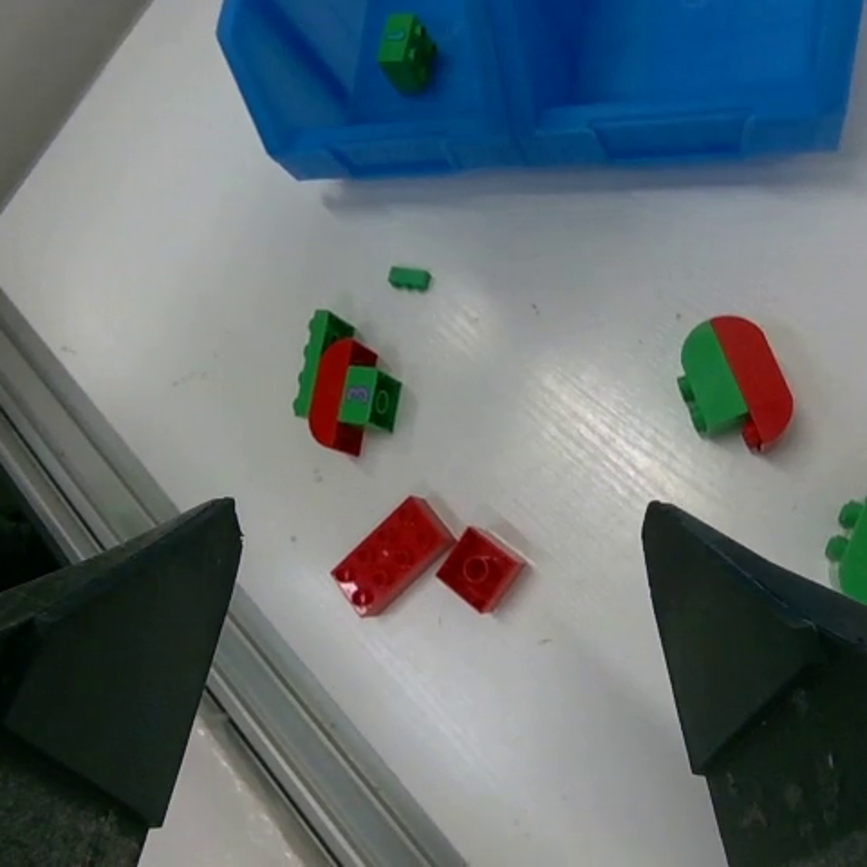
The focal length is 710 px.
In this image, is the green lego located at [407, 49] less than 16 cm from the tips of the fingers?
No
Are the gripper fingertips closer than 10 cm to the red lego located at [410, 537]?
No
What's the left-right separation from the fingertips to the blue bin located at [544, 82]?
Right 4.4 cm
How far is the blue bin located at [544, 82] beyond where the jaws currently end, along the gripper axis?
28.2 cm
